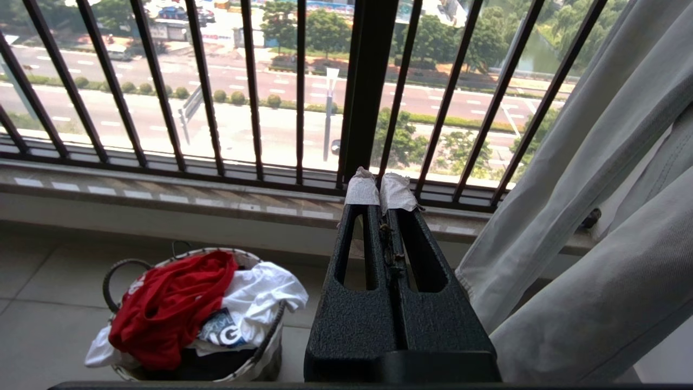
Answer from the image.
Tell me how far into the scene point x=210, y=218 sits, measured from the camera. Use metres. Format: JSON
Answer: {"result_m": 1.219}
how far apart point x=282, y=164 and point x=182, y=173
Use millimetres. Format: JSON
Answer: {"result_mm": 345}
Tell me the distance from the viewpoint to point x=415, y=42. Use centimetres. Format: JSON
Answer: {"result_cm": 90.5}
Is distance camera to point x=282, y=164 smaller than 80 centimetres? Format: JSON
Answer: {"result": false}
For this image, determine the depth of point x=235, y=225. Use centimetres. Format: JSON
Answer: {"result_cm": 122.8}
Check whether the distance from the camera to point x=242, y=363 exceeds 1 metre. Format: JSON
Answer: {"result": false}
